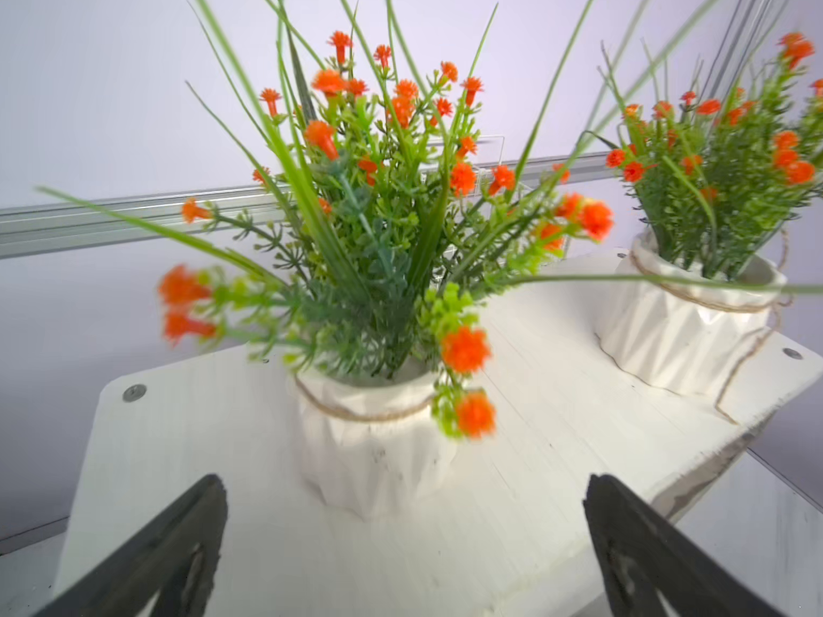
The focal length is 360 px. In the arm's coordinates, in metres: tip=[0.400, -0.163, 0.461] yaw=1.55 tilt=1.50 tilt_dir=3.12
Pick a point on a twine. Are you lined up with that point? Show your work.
Twine: at (337, 413)
Where the gripper would land if lowered vertically: below the image
Gap right in the image ≈ -0.029 m
Gap up in the image ≈ 0.043 m
Image right, in the arm's axes = (cos(yaw), sin(yaw)) = (cos(1.55), sin(1.55)) = (0.021, 1.000)
Image up, in the arm's axes = (-sin(yaw), cos(yaw)) = (-1.000, 0.021)
Move = gap right × image right + gap up × image up = -0.029 × (0.021, 1.000) + 0.043 × (-1.000, 0.021) = (-0.044, -0.028) m
New position = tip + move = (0.400, -0.163) + (-0.044, -0.028) = (0.356, -0.191) m
Distance to move = √((-0.044)² + (-0.028)²) = 0.052 m
Lined up (within 0.02 m)? 0.052 ≥ 0.02, so no
